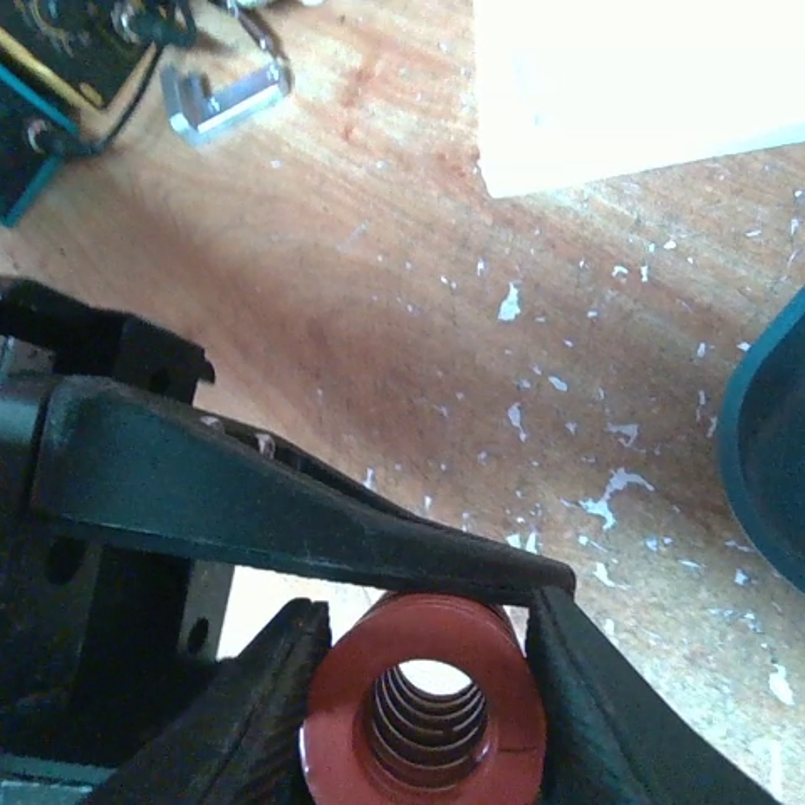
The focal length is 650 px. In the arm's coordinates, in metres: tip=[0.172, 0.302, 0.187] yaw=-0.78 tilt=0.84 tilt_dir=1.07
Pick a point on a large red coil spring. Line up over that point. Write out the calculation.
Large red coil spring: pixel (421, 721)
Going straight down, the gripper lands at: (430, 623)
Gap right in the image ≈ -0.001 m
Gap up in the image ≈ -0.014 m
Image right, in the arm's axes = (cos(yaw), sin(yaw)) = (cos(-0.78), sin(-0.78)) = (0.711, -0.703)
Image up, in the arm's axes = (-sin(yaw), cos(yaw)) = (0.703, 0.711)
Move = gap right × image right + gap up × image up = -0.001 × (0.711, -0.703) + (-0.014) × (0.703, 0.711) = (-0.011, -0.009) m
Target = tip + move = (0.172, 0.302) + (-0.011, -0.009) = (0.161, 0.293) m
Length of the move = √((-0.011)² + (-0.009)²) = 0.014 m
Lined up before the move (within 0.02 m)? 0.014 < 0.02, so yes
